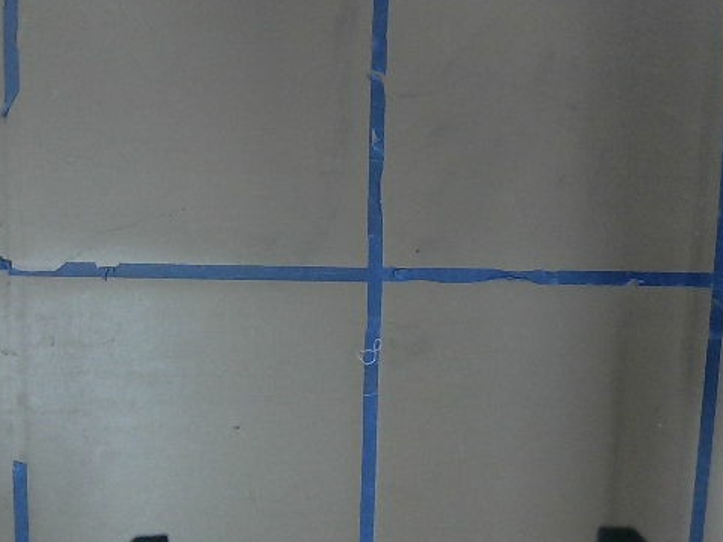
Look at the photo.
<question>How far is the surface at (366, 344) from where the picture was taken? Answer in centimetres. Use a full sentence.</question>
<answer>In this image, the depth of the surface at (366, 344) is roughly 48.5 centimeters.</answer>
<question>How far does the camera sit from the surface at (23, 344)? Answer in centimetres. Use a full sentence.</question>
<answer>The distance from the camera to the surface at (23, 344) is 47.1 centimeters.</answer>
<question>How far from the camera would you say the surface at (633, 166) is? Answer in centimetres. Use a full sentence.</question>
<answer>In camera coordinates, the surface at (633, 166) has a depth of 48.5 centimeters.</answer>
